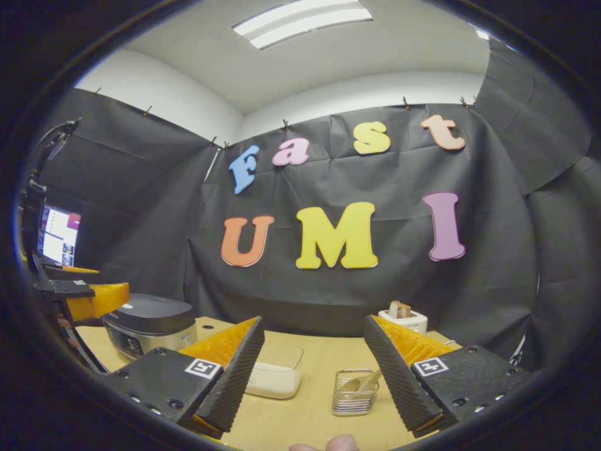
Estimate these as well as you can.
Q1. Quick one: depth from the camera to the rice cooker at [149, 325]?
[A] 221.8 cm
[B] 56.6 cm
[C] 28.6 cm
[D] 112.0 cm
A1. [C]

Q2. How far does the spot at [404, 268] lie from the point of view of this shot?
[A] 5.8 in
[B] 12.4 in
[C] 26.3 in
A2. [C]

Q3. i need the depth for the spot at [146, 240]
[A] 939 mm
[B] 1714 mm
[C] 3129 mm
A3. [A]

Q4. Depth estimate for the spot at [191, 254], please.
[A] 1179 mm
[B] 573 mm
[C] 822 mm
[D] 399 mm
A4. [A]

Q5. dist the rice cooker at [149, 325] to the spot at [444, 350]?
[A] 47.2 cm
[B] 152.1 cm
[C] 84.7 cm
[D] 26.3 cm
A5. [A]

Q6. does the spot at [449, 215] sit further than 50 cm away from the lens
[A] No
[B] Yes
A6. [B]

